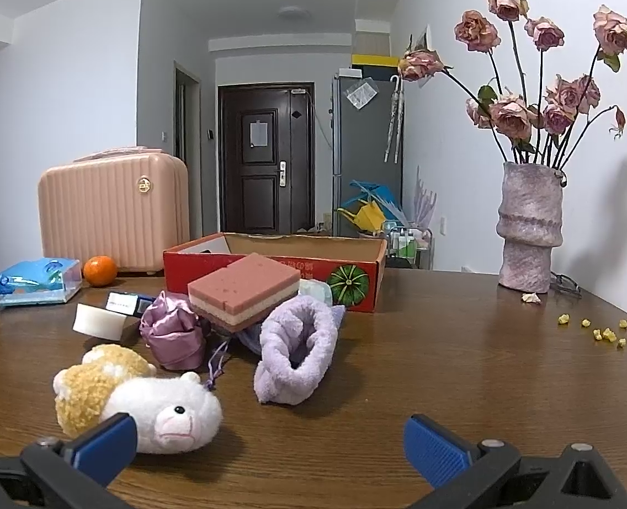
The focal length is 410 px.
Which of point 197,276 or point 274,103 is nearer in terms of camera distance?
point 197,276

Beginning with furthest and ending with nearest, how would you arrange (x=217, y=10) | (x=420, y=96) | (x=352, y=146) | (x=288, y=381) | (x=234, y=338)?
1. (x=217, y=10)
2. (x=352, y=146)
3. (x=420, y=96)
4. (x=234, y=338)
5. (x=288, y=381)

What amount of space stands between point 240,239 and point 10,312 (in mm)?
459

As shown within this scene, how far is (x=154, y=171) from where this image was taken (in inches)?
27.72

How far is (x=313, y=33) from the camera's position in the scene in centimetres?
432.0

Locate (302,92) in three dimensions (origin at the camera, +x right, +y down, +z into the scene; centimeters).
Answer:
(-10.1, -200.5, 480.4)

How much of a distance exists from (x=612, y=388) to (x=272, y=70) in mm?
5042

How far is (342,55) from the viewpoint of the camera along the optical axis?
4614 millimetres

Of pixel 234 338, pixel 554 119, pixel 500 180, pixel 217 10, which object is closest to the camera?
pixel 234 338

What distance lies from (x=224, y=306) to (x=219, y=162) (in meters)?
4.869

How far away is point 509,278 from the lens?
0.732 m

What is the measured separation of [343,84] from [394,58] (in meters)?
0.551

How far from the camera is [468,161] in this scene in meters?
1.665

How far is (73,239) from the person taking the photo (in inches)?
28.50

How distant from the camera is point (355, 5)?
3317mm

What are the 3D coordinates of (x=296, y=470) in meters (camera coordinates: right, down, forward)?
(-0.009, 0.137, 0.236)

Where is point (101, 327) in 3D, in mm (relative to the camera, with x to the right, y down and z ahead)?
(-230, 74, 400)

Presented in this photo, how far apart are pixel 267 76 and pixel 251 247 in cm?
451.0

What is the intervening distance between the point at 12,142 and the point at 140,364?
360.4cm

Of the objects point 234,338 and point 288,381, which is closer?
point 288,381

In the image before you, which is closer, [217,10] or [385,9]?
[385,9]

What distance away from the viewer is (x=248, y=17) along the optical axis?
3.788 metres

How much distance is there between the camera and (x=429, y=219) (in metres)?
2.348
